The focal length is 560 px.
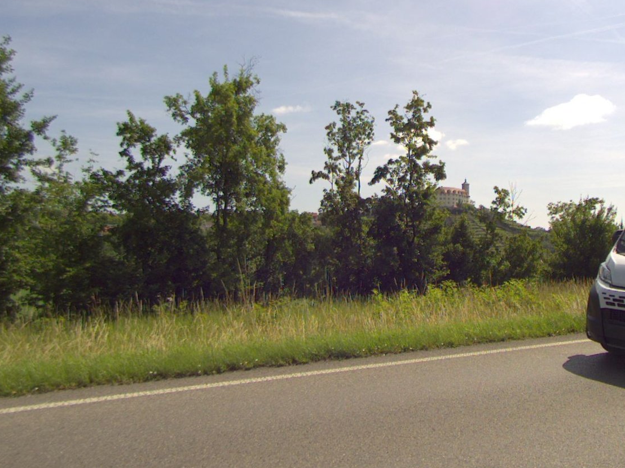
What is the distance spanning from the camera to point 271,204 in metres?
20.4

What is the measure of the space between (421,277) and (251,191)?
8.79 m

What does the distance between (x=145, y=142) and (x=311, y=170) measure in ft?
24.4

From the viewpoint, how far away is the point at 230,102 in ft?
60.2

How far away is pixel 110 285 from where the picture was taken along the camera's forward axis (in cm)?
1879

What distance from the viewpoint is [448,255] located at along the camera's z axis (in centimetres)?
2694

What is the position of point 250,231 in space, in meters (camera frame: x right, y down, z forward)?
(-2.46, -0.09, 22.66)

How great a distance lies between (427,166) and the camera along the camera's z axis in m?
24.4

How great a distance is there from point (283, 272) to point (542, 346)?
17.3 meters

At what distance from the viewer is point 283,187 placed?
71.1 ft

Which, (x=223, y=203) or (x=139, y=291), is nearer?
(x=139, y=291)

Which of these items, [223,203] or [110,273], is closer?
[110,273]

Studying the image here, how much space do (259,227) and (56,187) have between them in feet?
25.4

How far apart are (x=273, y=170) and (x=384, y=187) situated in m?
5.69

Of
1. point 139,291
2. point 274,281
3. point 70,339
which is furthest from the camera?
point 274,281

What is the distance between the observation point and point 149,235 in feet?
66.2

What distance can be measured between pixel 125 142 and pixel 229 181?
13.3 ft

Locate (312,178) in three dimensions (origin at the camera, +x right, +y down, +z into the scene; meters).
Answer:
(0.01, -2.54, 26.51)

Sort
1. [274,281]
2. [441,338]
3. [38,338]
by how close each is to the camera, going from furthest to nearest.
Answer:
[274,281], [38,338], [441,338]

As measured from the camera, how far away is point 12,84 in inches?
713

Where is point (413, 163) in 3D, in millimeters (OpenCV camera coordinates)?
(4361, -2955, 23695)

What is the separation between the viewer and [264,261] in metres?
23.4

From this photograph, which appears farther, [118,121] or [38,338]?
[118,121]
